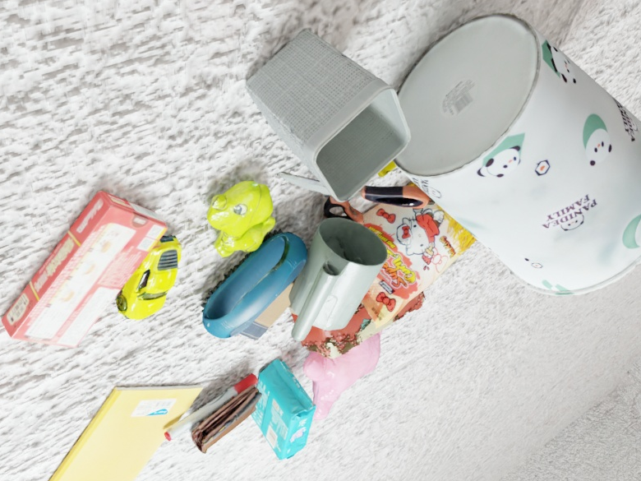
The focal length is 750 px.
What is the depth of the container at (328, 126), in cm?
66.4
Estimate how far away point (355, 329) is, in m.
0.94
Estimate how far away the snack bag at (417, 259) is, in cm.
94.4
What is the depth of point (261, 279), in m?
0.79
